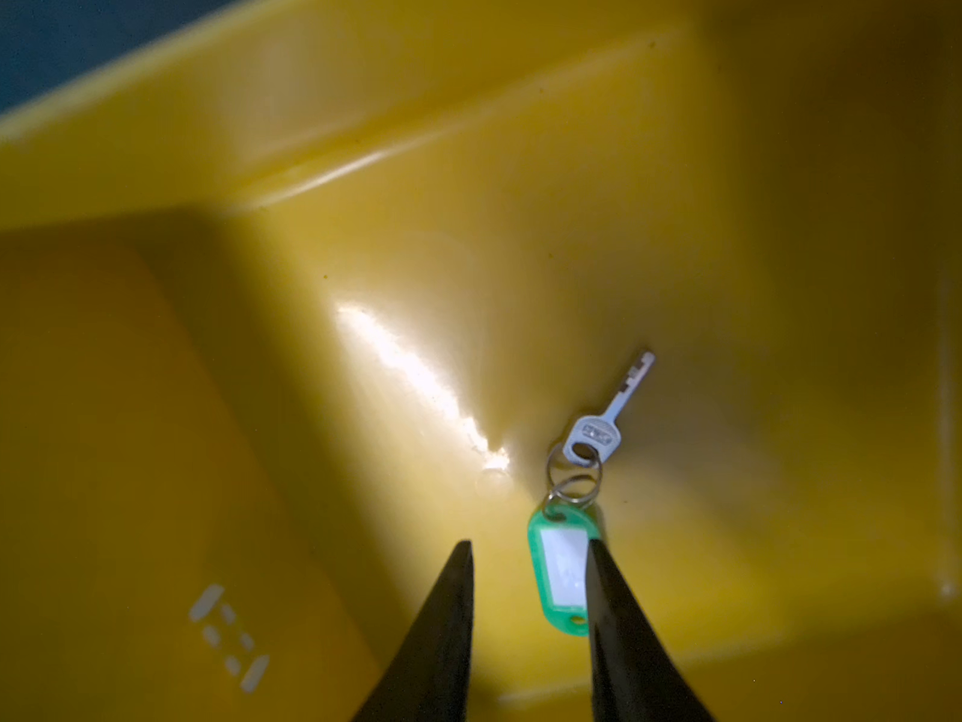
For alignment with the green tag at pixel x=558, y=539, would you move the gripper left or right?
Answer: right
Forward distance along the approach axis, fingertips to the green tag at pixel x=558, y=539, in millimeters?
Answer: 22 mm
